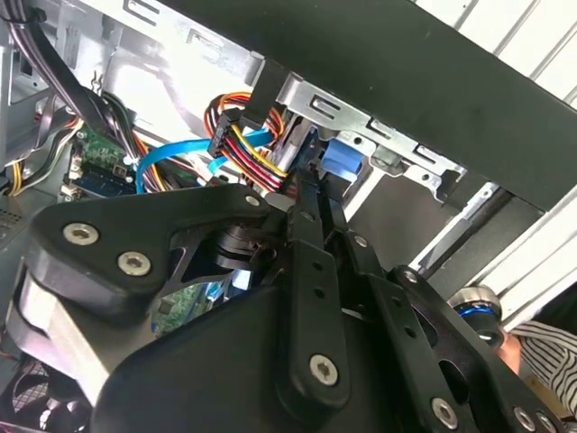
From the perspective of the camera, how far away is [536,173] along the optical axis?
138 mm

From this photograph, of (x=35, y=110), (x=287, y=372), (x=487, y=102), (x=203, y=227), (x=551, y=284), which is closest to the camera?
(x=287, y=372)

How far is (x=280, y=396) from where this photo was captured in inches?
2.42

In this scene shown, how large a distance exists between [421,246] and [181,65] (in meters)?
0.232

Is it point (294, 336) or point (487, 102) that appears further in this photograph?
point (487, 102)

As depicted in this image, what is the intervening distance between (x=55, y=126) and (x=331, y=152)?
21.5 cm

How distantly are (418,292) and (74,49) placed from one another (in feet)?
0.807

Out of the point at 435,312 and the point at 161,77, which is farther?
the point at 161,77

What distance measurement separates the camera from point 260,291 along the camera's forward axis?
0.084 m

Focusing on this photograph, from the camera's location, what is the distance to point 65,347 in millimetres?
66

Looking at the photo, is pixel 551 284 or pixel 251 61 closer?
pixel 251 61

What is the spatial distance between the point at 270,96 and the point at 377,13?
0.044m

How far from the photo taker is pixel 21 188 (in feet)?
1.062

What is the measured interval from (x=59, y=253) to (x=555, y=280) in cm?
49.0

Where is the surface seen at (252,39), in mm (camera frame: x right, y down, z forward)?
(-11, -57, 115)

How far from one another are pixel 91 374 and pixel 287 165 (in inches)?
4.78

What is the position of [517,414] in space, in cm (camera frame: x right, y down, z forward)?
(5.1, 4.4, 7.8)

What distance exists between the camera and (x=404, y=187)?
0.248m

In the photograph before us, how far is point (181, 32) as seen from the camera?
11.8cm

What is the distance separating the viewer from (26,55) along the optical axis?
6.38 inches

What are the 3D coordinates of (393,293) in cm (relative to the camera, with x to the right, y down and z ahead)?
(2.9, 2.1, 9.6)

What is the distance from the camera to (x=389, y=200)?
0.863ft

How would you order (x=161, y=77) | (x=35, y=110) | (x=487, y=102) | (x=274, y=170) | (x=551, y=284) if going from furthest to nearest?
(x=551, y=284), (x=161, y=77), (x=35, y=110), (x=274, y=170), (x=487, y=102)
